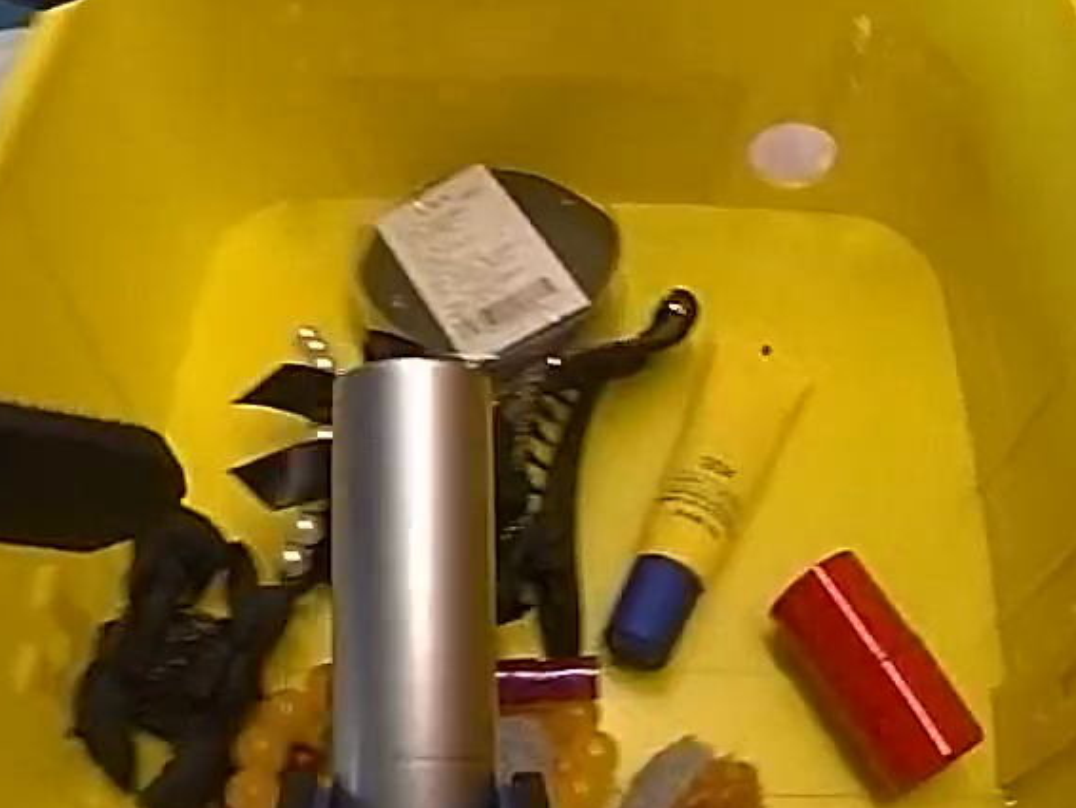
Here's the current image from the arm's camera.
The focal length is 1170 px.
> If the arm must approach the red cylinder at pixel (846, 645) from the side without crossing over the smooth grey metal cylinder tube in the image, should it come from the right or left?
Right
> If I poke the left side of the red cylinder at pixel (846, 645), as seen in the image, does it move closer to the smooth grey metal cylinder tube?
No
> With a gradient filter shading the lower part of the frame, which of the red cylinder at pixel (846, 645) or the smooth grey metal cylinder tube receives heavier shading?
The red cylinder
> Is it true that the red cylinder at pixel (846, 645) is closer to the camera than the smooth grey metal cylinder tube?
No
> In a depth map coloured red for near and blue for far, would the red cylinder at pixel (846, 645) be bluer than the smooth grey metal cylinder tube?
Yes
